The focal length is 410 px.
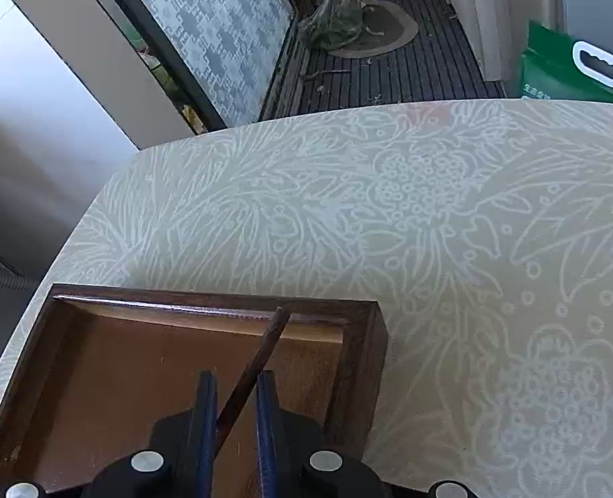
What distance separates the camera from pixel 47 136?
55.3cm

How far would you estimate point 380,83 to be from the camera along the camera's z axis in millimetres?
1204

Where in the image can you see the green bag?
(591,75)

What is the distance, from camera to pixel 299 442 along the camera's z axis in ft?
0.294

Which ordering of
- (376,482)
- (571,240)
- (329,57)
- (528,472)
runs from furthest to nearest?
(329,57) > (571,240) > (528,472) > (376,482)

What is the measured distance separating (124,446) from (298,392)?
0.270 ft

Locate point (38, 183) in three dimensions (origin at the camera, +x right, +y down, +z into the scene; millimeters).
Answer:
(-508, -136, 663)

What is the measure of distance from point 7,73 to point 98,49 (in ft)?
0.466

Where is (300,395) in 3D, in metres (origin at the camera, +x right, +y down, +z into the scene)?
(-0.001, 0.053, 0.142)

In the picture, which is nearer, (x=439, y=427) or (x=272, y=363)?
(x=439, y=427)

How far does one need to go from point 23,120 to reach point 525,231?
2.233ft

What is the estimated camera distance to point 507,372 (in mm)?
132

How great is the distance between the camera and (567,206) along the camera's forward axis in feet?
0.526

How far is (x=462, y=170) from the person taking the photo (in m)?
0.192

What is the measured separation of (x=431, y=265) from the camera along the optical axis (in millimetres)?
168

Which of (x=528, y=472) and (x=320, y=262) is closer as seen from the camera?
(x=528, y=472)

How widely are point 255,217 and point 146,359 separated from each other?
93 mm

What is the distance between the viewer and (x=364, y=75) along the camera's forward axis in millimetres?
1257
